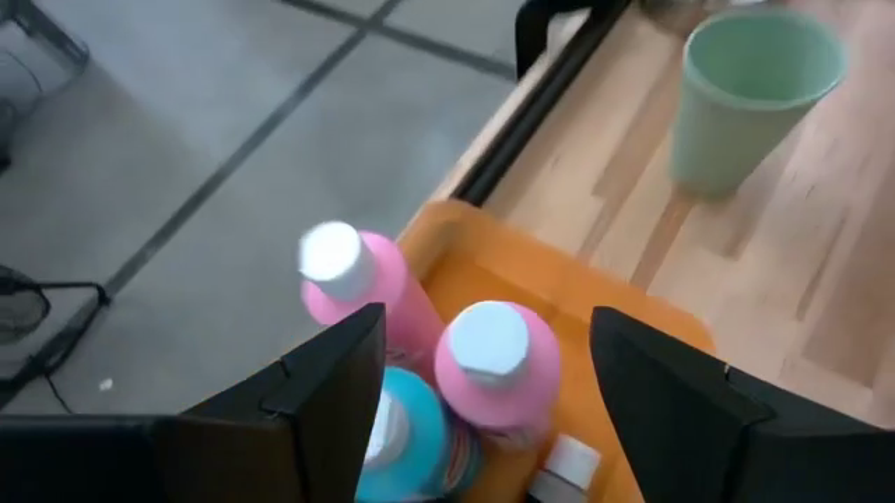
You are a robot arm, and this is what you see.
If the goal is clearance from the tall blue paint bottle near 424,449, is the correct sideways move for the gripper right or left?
Right.

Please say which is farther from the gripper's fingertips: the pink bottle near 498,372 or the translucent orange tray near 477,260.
The translucent orange tray.

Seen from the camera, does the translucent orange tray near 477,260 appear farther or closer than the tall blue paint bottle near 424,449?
Farther.

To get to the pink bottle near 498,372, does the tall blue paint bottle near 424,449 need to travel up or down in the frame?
Up.

